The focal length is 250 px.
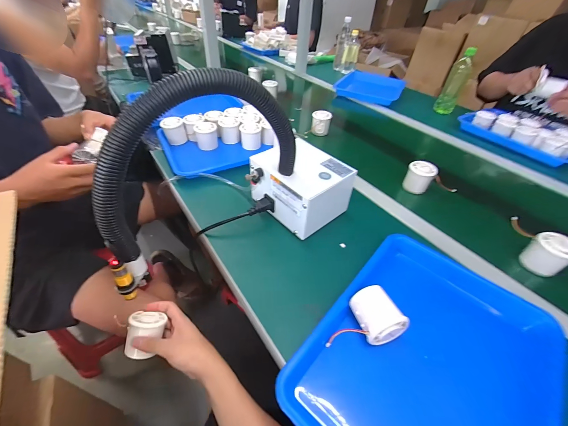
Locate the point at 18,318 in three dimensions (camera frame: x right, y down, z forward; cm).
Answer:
(-62.9, 25.1, 60.4)

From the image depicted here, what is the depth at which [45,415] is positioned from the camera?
0.490m

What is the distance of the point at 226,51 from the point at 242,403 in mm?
2122

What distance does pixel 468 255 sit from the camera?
0.467 metres

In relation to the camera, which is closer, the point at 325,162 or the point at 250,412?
the point at 250,412

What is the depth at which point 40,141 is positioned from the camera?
24.30 inches

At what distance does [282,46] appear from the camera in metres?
1.492

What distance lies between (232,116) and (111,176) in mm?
503

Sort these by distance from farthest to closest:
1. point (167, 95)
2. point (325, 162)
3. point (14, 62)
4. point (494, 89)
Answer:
point (494, 89) → point (14, 62) → point (325, 162) → point (167, 95)

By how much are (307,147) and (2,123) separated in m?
0.660

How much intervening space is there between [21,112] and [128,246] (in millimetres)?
553

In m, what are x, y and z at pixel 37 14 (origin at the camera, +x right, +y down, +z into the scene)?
(-0.901, -0.725, 0.929)

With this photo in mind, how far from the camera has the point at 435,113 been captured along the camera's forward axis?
1040mm

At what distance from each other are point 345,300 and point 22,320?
2.503 ft

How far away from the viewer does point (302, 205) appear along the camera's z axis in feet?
1.371

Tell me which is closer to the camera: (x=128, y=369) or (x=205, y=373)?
(x=205, y=373)

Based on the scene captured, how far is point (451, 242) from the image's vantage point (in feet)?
1.596

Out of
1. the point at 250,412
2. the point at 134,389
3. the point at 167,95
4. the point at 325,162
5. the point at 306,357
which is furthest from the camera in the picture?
the point at 134,389

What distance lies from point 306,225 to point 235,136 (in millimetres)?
387

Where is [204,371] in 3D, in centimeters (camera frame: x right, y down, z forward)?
(-11.7, 23.0, 37.1)

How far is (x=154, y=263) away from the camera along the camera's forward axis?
1087mm

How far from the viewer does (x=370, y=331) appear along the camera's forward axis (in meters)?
0.321

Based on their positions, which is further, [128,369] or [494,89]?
[494,89]
